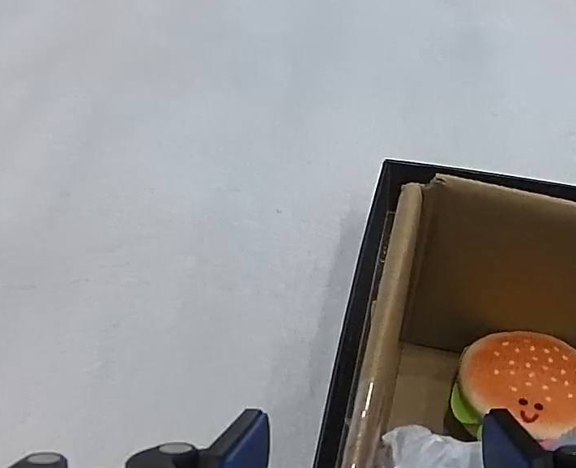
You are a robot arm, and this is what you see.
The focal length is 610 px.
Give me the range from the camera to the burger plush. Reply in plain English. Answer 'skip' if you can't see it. The camera depth at the burger plush is 19.6 cm.
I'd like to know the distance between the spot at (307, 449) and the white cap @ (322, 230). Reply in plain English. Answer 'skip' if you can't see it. skip
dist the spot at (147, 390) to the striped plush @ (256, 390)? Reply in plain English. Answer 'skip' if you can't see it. skip
